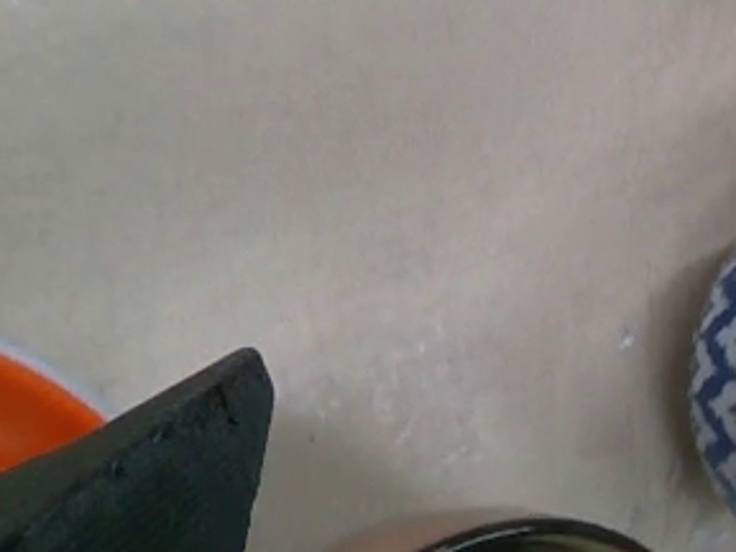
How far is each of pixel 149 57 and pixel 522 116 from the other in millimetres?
96

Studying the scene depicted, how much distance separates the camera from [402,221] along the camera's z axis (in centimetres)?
27.1

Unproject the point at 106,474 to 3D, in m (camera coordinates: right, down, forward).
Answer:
(-0.022, 0.017, 0.105)

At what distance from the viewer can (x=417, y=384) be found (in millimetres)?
276

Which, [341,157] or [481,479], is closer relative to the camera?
[341,157]

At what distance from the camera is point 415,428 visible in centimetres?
27.7

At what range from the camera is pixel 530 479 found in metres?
0.294

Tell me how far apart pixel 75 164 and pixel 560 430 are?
14.1cm

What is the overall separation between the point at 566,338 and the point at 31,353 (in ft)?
0.435

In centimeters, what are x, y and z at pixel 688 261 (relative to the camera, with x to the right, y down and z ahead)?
(9.5, -0.4, 31.6)

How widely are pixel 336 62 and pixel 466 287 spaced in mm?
65

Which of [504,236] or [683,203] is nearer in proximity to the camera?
[504,236]

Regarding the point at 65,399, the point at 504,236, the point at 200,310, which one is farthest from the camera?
the point at 504,236

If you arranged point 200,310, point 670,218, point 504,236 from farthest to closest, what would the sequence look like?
point 670,218, point 504,236, point 200,310

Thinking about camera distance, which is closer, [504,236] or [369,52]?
[369,52]

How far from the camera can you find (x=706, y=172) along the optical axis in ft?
1.041

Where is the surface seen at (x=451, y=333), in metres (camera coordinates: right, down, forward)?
(0.021, 0.014, 0.280)

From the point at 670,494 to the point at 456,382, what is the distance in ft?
0.279

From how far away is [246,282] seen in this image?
0.833 ft

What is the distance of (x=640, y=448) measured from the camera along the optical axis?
312 millimetres

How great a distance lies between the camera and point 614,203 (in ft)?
0.989

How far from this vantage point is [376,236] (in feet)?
0.879

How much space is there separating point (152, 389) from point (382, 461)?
0.059m
